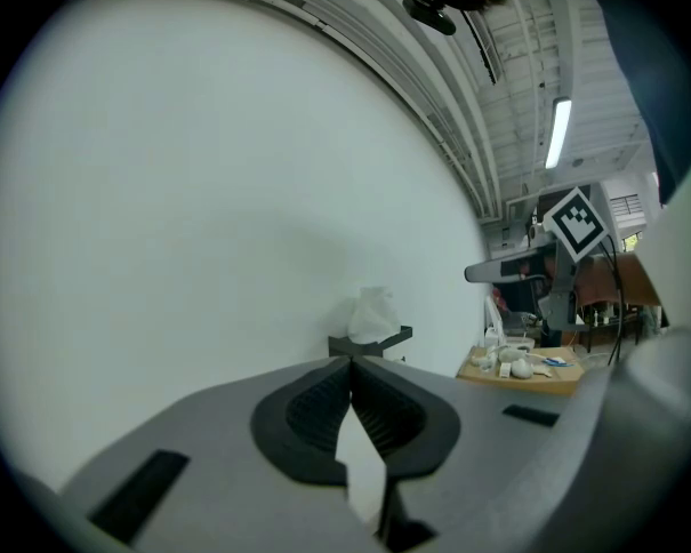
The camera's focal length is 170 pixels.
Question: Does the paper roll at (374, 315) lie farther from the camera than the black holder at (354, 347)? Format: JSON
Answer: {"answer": true}

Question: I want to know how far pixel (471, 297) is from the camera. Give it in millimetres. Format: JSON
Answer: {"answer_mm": 1277}

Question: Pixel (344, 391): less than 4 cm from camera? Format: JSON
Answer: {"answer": false}

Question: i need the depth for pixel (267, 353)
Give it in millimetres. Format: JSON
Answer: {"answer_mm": 242}

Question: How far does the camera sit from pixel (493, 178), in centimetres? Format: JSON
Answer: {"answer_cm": 163.1}

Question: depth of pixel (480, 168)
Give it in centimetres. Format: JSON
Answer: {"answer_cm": 147.1}

